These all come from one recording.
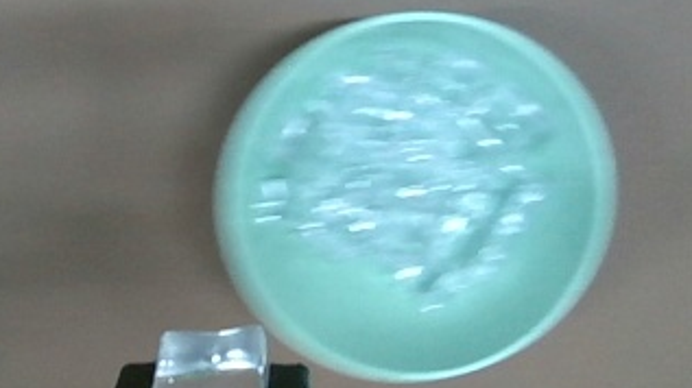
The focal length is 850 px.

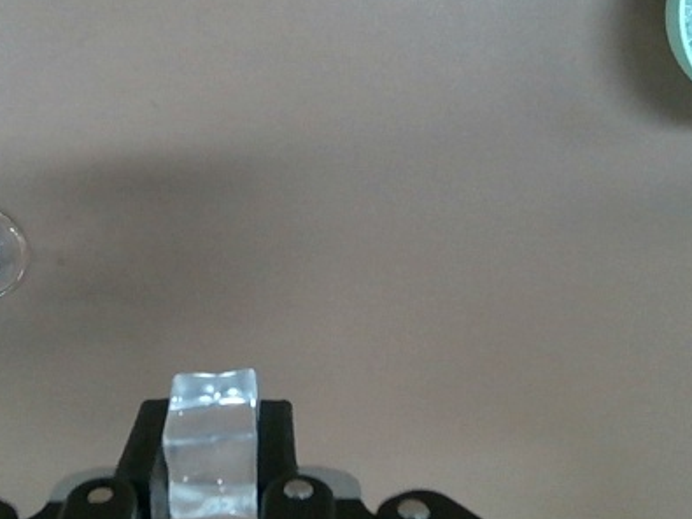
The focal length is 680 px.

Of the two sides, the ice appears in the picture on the left.
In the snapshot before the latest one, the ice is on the left.
